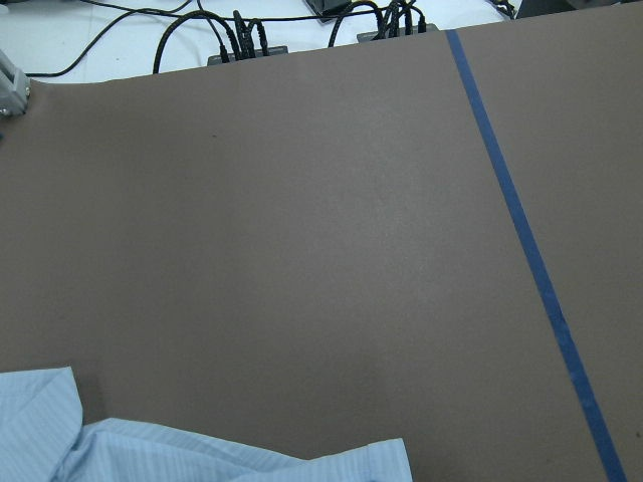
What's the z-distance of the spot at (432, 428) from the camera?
Approximately 10.8 in

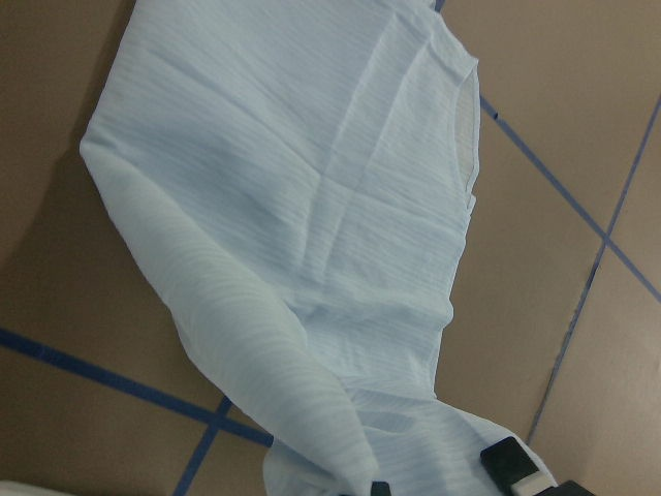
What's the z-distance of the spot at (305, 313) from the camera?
Approximately 15.5 in

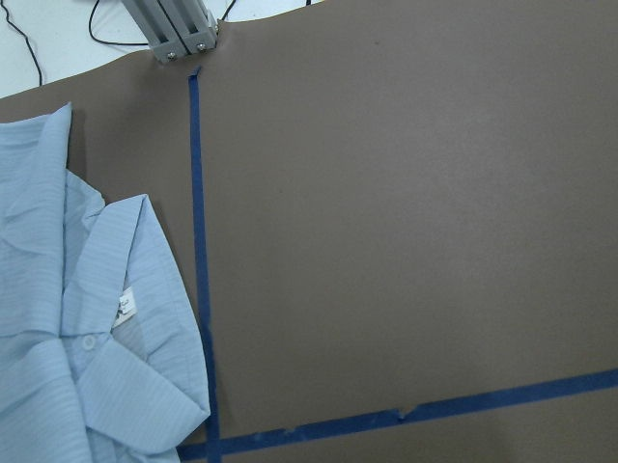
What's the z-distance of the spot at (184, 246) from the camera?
Approximately 14.7 in

